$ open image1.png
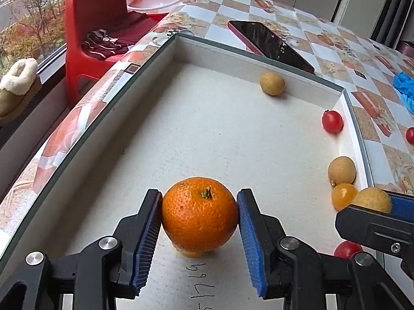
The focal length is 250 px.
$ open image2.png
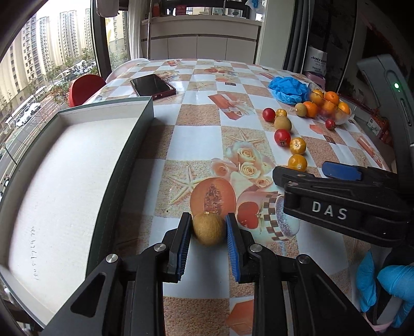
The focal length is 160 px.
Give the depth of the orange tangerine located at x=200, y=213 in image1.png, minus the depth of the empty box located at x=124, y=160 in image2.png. -2.9 cm
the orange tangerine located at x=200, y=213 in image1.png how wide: approx. 3.5 cm
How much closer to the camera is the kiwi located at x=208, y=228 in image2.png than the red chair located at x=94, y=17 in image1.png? 67.4 cm
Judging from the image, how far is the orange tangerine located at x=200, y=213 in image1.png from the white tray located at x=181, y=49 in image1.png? approx. 21.7 cm
